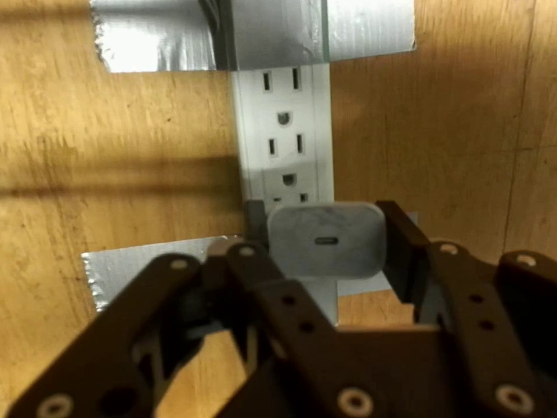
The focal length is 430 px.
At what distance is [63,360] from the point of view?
0.08 metres

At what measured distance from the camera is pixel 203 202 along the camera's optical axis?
22.8cm

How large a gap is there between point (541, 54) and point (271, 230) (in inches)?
6.96

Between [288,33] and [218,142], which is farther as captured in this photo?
[218,142]

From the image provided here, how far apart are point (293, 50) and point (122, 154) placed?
0.329 ft

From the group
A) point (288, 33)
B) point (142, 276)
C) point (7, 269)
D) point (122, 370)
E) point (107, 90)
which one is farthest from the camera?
point (7, 269)

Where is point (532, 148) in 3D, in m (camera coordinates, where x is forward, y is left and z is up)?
(0.241, -0.138, 0.033)

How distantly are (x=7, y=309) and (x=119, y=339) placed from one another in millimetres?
192

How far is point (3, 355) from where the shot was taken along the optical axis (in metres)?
0.24

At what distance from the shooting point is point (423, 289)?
0.13 metres

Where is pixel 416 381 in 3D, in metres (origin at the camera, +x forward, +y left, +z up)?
(0.082, -0.026, -0.033)

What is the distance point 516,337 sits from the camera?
0.09m

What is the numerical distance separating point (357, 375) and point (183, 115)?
171 mm

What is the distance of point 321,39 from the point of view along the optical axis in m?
0.18

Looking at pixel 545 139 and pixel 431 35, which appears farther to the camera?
pixel 545 139

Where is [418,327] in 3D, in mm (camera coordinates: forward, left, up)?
(98, -31, -27)

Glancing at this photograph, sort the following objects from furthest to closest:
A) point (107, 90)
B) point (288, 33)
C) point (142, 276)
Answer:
point (107, 90) > point (288, 33) > point (142, 276)

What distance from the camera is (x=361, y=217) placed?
15.1 centimetres

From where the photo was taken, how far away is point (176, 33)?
0.20 meters

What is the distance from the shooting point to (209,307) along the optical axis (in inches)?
4.57

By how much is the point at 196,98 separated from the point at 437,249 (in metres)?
0.14

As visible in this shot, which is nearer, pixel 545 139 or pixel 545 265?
pixel 545 265

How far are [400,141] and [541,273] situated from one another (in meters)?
0.12
